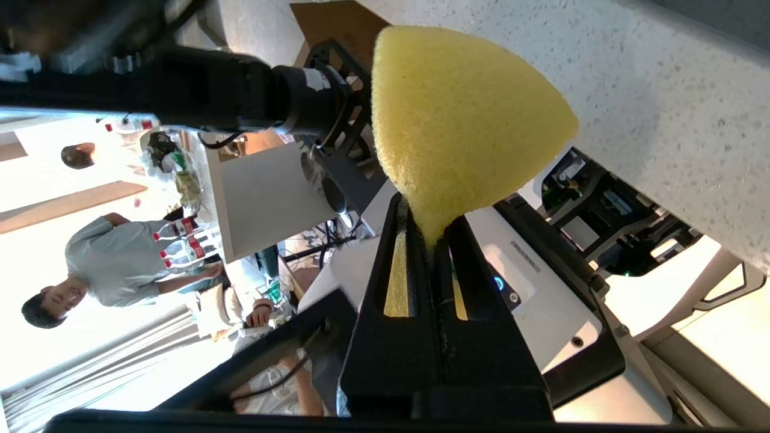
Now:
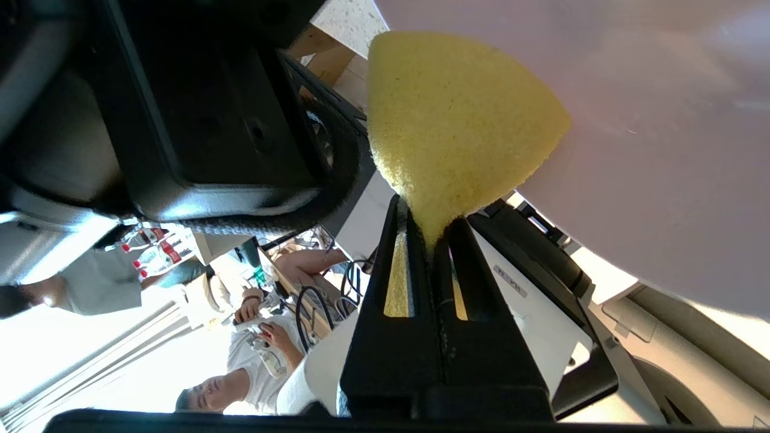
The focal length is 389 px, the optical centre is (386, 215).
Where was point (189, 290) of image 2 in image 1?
[203, 299]
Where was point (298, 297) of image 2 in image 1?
hidden
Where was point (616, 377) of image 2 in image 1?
[623, 360]
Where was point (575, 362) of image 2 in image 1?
[582, 342]
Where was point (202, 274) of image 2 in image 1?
[218, 284]
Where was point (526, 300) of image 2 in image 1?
[539, 275]
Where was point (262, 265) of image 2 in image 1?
[279, 274]
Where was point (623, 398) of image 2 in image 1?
[628, 380]
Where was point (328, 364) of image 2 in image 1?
[351, 264]
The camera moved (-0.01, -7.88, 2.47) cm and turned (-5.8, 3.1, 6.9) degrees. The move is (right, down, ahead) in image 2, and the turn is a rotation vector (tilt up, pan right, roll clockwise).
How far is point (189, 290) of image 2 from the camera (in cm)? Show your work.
In image 1: (203, 299)
Lens distortion: small
Corrected for the turn = (203, 299) rotated by (5.8, -3.1, -6.9) degrees = (190, 283)
Shift in y = 283 - 290 = -7 px, too small to triangulate
Depth: about 423.3 cm
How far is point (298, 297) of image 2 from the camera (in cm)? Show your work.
In image 1: hidden, so can't triangulate
Depth: about 178.3 cm
